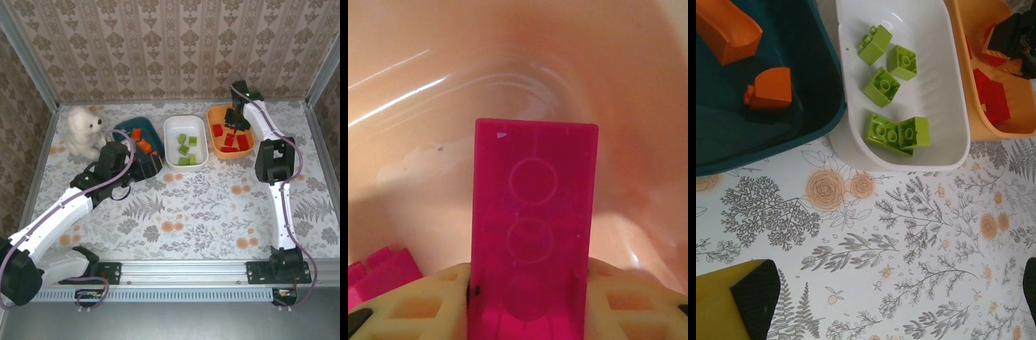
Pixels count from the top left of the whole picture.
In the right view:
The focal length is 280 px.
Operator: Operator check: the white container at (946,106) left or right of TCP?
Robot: It's right for the white container at (946,106).
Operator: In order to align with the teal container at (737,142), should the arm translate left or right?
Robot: Left, as far as I can tell.
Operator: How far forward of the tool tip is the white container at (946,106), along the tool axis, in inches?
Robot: About 11.0 in along the axis.
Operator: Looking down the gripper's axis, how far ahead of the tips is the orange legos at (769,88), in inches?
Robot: Looks like 6.5 in.
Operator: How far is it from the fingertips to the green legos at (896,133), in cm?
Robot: It's 24.4 cm.
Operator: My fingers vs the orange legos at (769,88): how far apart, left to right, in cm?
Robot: Close to 10.7 cm to the left.
